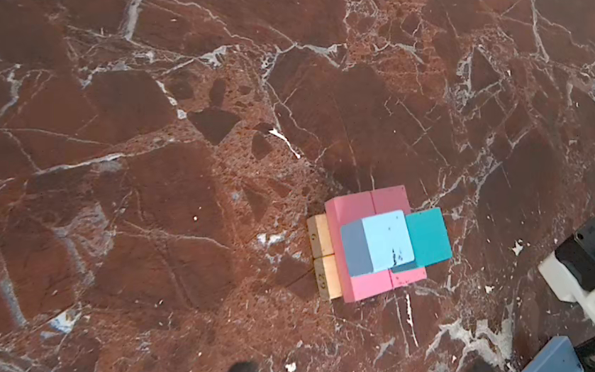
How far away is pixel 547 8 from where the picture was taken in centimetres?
50.2

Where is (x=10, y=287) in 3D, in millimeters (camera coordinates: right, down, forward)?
(-136, 43, 264)

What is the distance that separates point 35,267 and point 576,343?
40.5 cm

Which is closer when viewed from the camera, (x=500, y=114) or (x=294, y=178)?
(x=294, y=178)

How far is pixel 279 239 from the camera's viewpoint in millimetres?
320

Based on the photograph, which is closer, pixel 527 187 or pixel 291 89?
pixel 291 89

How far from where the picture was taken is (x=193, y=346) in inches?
11.35

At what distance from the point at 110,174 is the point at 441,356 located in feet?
0.807

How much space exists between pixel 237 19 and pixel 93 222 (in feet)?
0.515

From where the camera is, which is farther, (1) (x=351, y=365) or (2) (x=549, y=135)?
(2) (x=549, y=135)

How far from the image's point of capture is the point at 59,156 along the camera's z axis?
28.3cm

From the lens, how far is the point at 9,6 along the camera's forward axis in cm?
28.9

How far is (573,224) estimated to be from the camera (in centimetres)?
43.4

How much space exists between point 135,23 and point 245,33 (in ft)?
0.235

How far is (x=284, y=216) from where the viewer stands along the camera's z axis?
32.5cm

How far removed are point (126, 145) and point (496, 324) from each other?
0.293 metres

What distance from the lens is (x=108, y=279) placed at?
28.0 centimetres

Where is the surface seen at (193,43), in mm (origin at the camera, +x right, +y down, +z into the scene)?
(-68, -91, 326)

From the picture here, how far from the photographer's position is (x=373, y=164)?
36.1 centimetres

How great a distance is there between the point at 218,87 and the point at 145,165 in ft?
0.222

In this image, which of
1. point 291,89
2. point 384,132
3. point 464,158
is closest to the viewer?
point 291,89

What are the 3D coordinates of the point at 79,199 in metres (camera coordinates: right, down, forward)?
(-0.115, 0.004, 0.283)

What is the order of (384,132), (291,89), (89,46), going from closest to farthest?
(89,46)
(291,89)
(384,132)
